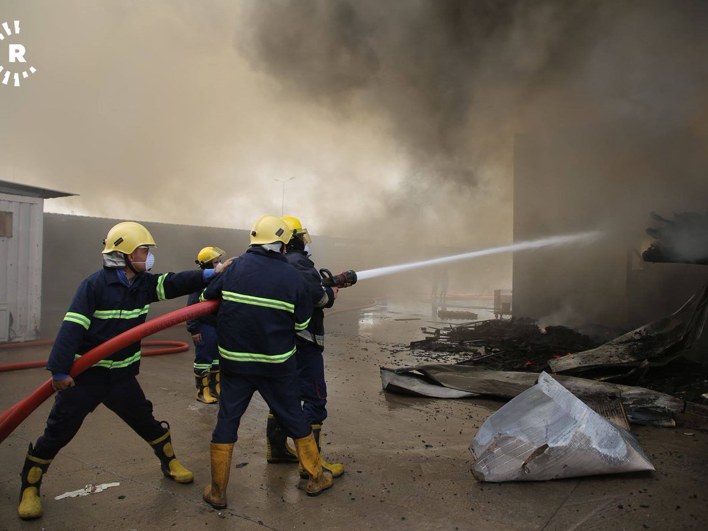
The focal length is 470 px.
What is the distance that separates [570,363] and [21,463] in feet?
15.5

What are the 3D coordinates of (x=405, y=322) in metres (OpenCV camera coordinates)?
(1.34, 1.46, 12.00)

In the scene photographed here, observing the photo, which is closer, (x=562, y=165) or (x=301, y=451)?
(x=301, y=451)

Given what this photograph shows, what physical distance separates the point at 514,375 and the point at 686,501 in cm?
223

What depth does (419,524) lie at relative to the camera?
2.30m

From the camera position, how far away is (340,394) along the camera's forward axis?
16.0 ft

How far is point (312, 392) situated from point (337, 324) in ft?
27.3

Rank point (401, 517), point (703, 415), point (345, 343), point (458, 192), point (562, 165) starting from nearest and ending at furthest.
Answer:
point (401, 517), point (703, 415), point (345, 343), point (562, 165), point (458, 192)

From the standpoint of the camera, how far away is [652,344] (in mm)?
4982

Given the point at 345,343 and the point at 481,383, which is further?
the point at 345,343

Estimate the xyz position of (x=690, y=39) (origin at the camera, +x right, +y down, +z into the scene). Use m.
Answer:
(6.69, -4.49, 9.16)

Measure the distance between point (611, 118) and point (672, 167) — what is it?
1.71 metres

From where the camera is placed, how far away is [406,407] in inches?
174

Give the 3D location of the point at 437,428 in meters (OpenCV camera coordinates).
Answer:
(0.68, 1.32, 3.79)

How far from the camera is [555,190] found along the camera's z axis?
11.4 m

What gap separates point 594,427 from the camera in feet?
8.59

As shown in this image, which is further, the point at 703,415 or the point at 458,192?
the point at 458,192

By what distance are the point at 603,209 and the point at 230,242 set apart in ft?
50.2

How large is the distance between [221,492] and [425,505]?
1075mm

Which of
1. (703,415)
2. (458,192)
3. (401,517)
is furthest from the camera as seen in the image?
(458,192)

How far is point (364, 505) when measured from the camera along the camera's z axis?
2.50 meters

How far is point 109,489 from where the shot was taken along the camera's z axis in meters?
2.68

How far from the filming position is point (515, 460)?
2.64m
